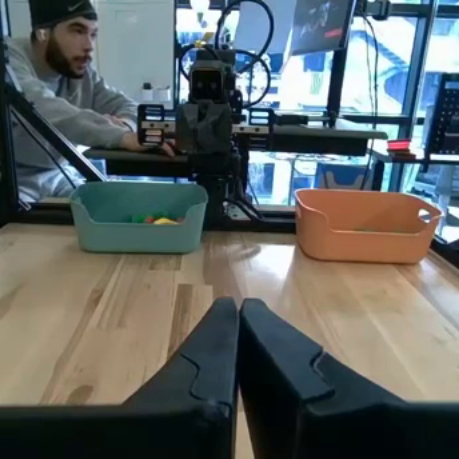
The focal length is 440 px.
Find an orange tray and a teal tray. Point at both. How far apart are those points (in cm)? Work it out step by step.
Orange tray: pixel (358, 222), depth ≈ 74.1 cm
Teal tray: pixel (108, 202), depth ≈ 72.5 cm
Difference in the image plane ≈ 42.3 cm
Depth difference = 74.1 − 72.5 = 1.6 cm
Total distance = √(difference in the image plane² + depth difference²) = √(42.3² + 1.6²) = 42.3 cm
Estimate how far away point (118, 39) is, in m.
3.01
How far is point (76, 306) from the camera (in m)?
0.49
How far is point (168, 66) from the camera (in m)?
3.05
